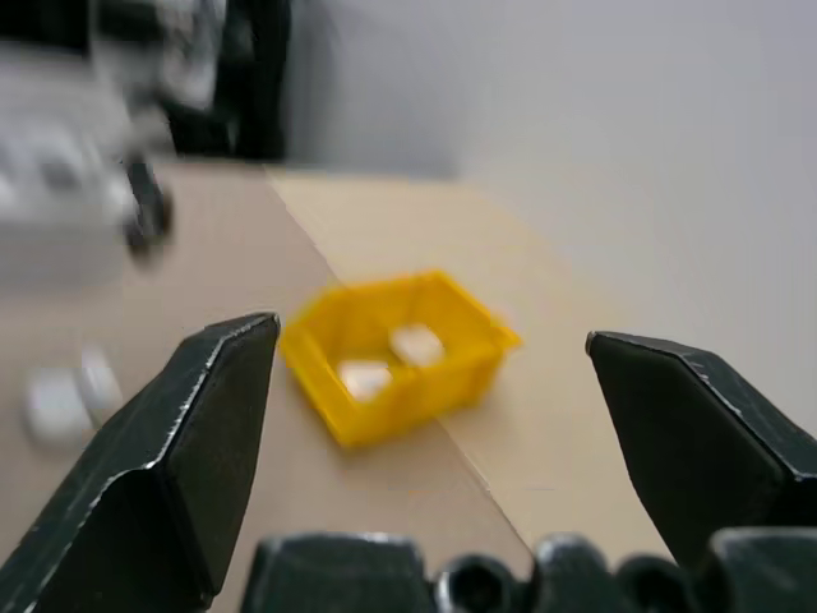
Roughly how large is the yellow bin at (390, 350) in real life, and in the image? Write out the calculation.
True size ~ 17.6 cm
Opposite edges: (302, 387), (486, 311)
Size in the image = sqrt((486 - 302)**2 + (387 - 311)**2) = 199 px
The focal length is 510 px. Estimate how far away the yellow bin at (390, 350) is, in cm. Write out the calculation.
Depth = focal length * true size / size in the image = 510 * 17.6 / 199 = 45.1 cm
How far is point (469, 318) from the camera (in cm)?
46.8
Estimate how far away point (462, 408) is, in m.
0.457
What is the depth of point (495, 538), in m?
0.354
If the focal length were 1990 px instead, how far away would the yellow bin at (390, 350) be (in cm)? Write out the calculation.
Depth = focal length * true size / size in the image = 1990 * 17.6 / 199 = 176.0 cm
